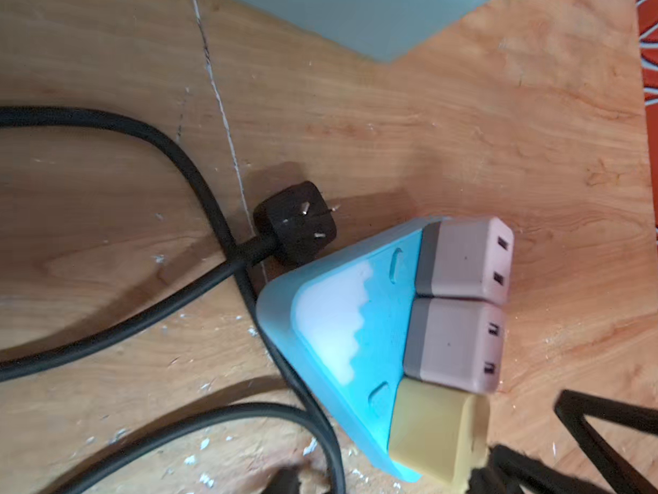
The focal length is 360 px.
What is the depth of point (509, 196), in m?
0.317
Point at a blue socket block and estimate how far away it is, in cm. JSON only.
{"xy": [332, 311], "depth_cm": 16.8}
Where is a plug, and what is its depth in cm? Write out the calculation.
Position in the image: (454, 338)
Opposite edges: (406, 336), (501, 350)
Size in pixels = √((501 - 406)² + (350 - 336)²) = 96 px
Real size ≈ 4.9 cm
Distance from the camera = focal length × real size / size in pixels = 360 × 4.9 / 96 = 18.4 cm
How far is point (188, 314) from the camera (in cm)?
17.4
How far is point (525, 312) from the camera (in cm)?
32.6
